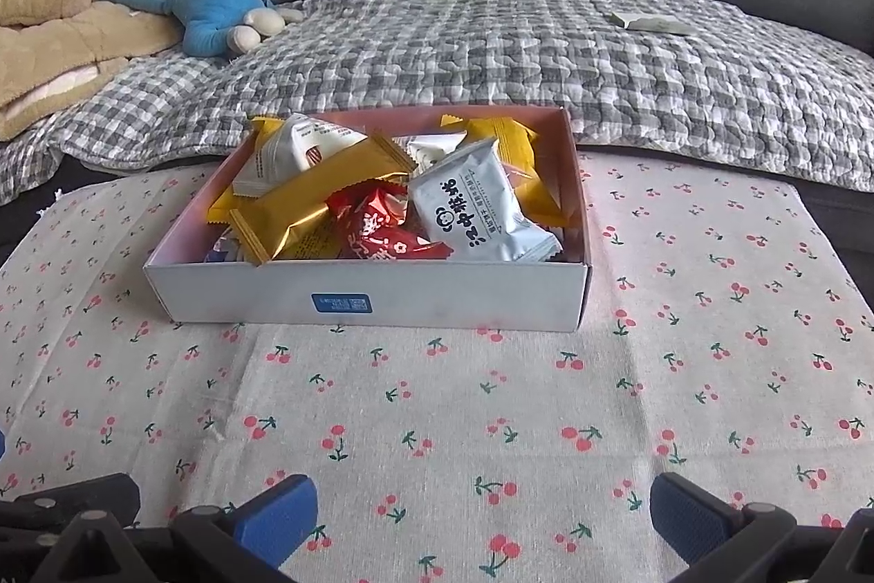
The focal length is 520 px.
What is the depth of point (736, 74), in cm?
38.5
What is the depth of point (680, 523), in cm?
10.8
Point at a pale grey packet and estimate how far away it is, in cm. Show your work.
Location: (478, 211)
Edge pixels: (437, 242), (514, 195)
Span in pixels = √((514 - 437)² + (242 - 195)²) = 90 px
Physical span ≈ 4.7 cm
Depth = focal length × physical span / span in pixels = 520 × 4.7 / 90 = 27.2 cm
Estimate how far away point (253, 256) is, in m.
0.25
